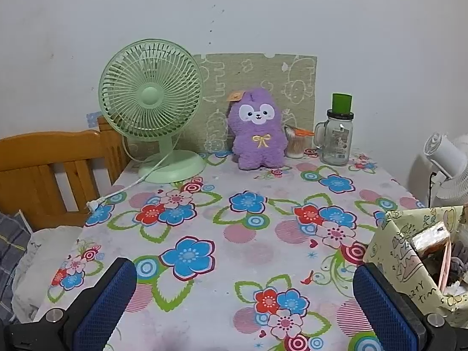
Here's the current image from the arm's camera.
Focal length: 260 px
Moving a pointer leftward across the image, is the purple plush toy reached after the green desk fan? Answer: no
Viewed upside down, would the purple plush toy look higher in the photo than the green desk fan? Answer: yes
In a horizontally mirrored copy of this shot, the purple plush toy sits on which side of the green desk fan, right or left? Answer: left
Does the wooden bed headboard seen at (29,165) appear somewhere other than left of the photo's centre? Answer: no
